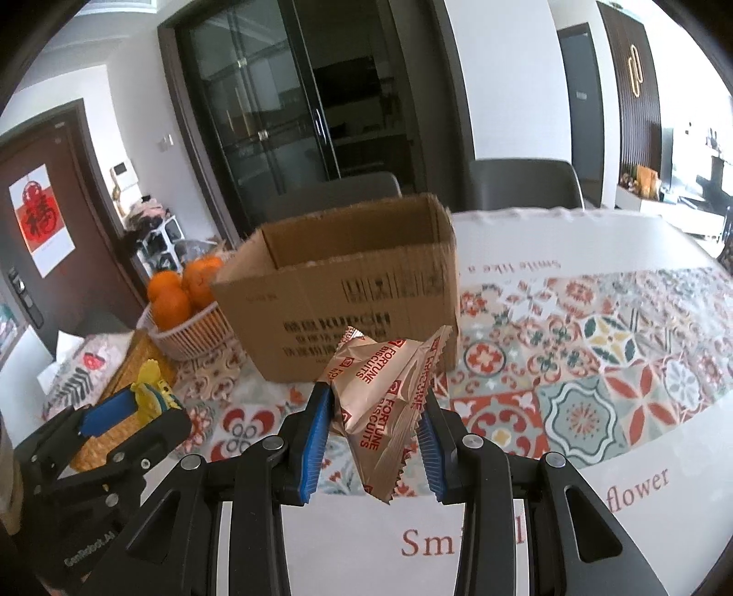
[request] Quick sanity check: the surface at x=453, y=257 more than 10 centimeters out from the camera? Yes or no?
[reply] Yes.
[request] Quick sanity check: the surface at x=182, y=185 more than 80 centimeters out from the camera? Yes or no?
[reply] Yes.
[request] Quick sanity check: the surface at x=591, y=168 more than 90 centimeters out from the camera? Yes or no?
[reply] Yes.
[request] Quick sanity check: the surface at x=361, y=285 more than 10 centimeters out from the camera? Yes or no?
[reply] Yes.
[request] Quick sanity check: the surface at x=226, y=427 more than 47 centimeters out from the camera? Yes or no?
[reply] No.
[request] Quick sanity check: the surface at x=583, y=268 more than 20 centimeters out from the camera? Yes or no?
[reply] Yes.
